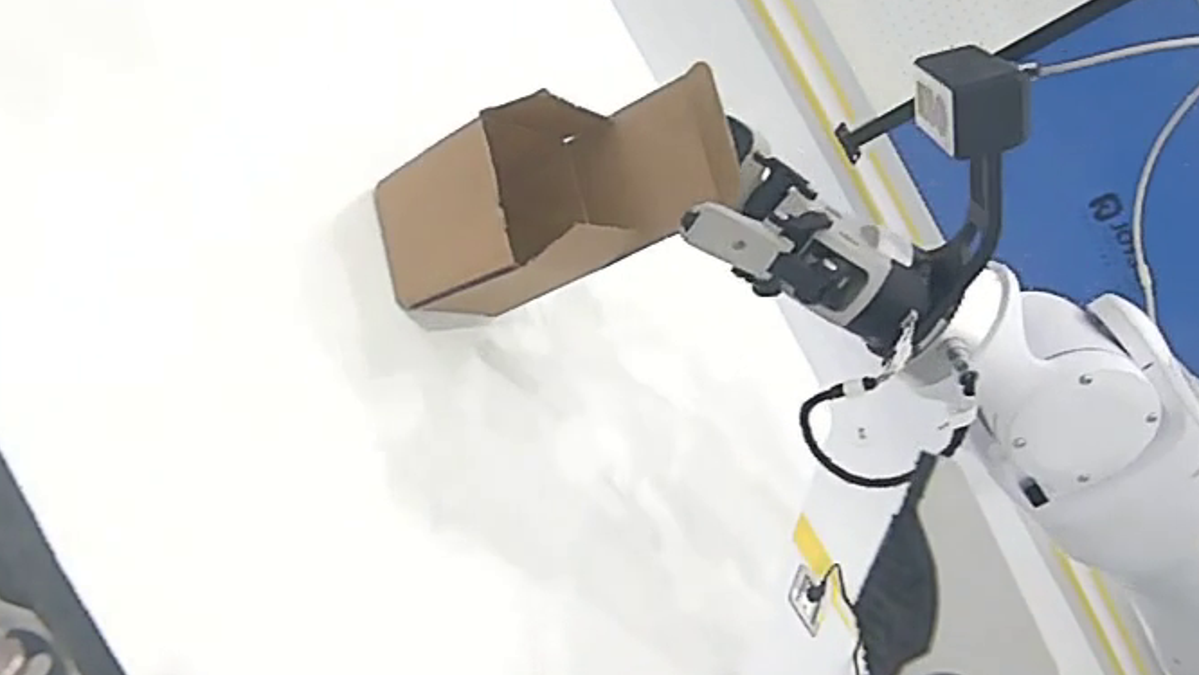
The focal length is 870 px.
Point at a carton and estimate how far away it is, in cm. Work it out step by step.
Location: (447, 227)
Edge pixels: (387, 260), (723, 108)
Apparent size = √((723 − 387)² + (260 − 108)²) = 369 px
Real size ≈ 19.3 cm
Distance = focal length × real size / apparent size = 870 × 19.3 / 369 = 45.5 cm
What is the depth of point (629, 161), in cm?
45.4
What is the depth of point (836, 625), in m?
2.01
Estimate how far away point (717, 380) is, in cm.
72.7
